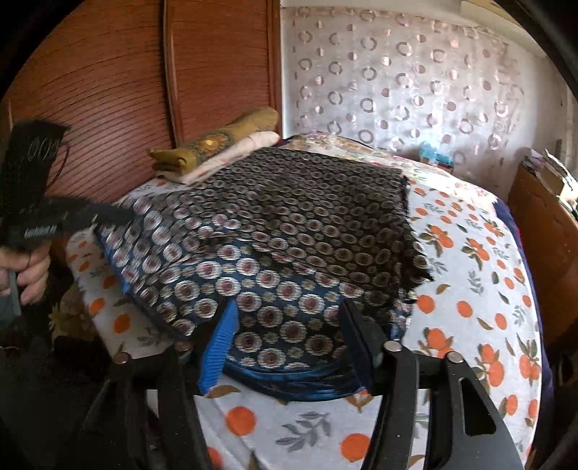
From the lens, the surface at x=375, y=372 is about 7 cm away.
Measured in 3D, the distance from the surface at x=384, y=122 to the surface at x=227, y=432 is 226 cm.
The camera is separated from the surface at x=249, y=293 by 17 cm.
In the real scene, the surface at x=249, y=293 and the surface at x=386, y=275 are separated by 11 cm, point to point.
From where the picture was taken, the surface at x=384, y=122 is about 171 cm away.
